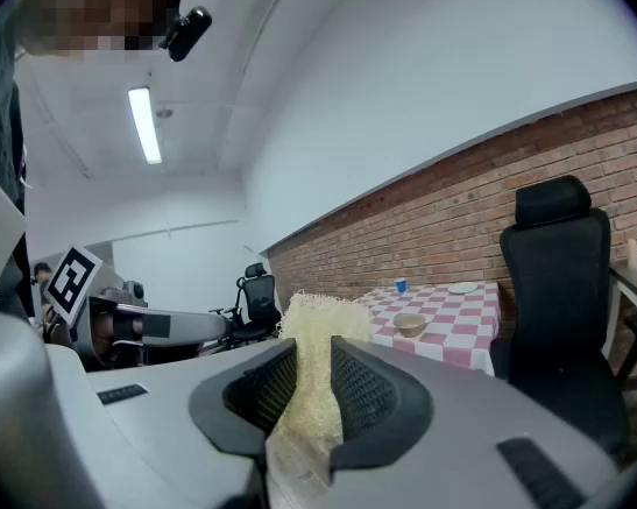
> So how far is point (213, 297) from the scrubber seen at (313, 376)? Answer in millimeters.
3352 mm
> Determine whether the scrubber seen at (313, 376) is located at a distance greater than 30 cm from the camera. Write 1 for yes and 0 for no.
0
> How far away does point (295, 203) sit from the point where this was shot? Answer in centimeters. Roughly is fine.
190 cm
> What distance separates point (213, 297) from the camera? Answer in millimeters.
2816 mm
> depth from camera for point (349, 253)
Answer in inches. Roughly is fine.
63 in
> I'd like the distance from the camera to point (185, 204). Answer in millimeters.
2737 mm
